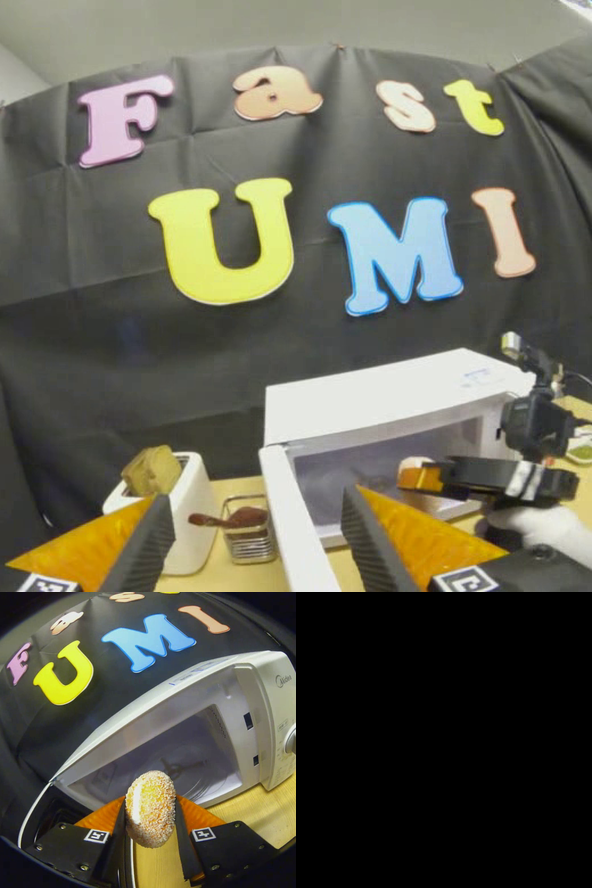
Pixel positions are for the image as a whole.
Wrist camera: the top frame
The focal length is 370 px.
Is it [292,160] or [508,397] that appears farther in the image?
[292,160]

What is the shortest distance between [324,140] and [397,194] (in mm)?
272

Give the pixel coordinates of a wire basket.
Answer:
(250, 540)

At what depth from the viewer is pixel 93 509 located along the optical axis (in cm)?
68.9

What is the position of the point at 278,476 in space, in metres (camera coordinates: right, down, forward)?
(-0.014, 0.217, 0.343)

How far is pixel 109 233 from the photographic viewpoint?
809 millimetres

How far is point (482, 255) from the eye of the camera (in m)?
1.025

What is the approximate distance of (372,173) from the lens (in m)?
0.988

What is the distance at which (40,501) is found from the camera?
2.111 feet

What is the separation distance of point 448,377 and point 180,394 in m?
0.589

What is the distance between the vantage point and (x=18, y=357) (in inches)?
26.71

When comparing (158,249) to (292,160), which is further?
(292,160)

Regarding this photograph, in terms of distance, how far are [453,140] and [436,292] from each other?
0.621m

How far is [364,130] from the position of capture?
1.003 m

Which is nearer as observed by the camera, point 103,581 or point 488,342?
point 103,581

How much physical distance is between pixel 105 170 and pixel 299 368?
0.797 meters

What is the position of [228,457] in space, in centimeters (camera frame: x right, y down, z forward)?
(-15.9, 44.9, 80.1)

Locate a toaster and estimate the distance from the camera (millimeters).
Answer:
[182, 498], 434 millimeters

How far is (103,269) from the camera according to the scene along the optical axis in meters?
0.787
